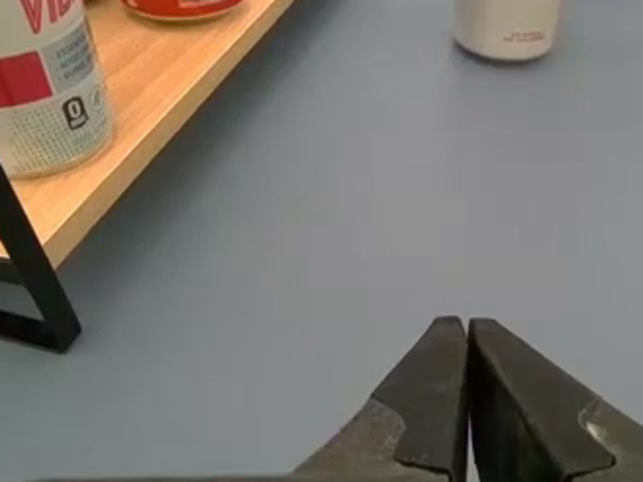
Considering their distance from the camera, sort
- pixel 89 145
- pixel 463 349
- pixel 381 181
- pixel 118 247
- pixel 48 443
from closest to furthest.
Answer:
pixel 463 349, pixel 48 443, pixel 89 145, pixel 118 247, pixel 381 181

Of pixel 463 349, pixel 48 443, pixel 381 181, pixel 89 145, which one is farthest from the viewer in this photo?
pixel 381 181

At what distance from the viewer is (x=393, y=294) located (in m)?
0.257

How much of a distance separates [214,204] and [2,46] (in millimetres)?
111

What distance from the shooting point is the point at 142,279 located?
10.57 inches

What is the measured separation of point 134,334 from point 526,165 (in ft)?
0.667

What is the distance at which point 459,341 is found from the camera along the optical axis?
9.3cm

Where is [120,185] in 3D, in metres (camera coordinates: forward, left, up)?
(0.256, 0.076, 0.022)

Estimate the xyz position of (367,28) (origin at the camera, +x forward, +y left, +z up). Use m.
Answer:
(0.439, -0.033, 0.147)

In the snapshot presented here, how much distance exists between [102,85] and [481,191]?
0.172 meters

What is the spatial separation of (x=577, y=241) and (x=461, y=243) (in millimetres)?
54

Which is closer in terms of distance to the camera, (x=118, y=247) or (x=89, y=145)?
(x=89, y=145)

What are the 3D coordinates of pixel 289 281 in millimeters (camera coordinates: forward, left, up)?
(265, 12, -17)

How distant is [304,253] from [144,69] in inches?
4.48

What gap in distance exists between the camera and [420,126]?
0.347m

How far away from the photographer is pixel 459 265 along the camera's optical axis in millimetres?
268

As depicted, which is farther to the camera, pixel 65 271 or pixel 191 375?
pixel 65 271

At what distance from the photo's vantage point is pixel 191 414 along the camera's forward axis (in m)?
0.221

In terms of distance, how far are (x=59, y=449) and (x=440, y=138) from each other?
228mm

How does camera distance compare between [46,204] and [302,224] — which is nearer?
[46,204]

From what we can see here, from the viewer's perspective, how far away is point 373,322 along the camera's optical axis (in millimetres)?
247

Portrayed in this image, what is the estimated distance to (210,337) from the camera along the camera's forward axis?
0.801ft

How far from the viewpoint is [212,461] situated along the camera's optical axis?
20.7cm
